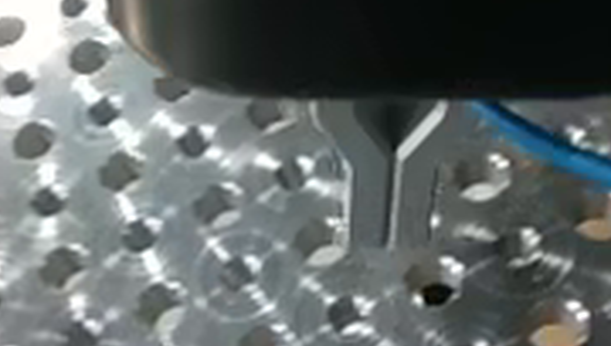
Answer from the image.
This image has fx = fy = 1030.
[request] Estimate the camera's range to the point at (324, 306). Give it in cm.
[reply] 16.0
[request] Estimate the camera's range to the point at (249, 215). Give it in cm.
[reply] 17.0
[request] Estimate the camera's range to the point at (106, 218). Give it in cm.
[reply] 17.6
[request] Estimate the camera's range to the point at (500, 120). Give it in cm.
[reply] 16.6
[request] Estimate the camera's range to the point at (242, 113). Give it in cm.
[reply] 18.1
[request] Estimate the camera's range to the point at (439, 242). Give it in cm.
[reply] 16.1
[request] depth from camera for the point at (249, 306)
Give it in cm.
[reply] 16.2
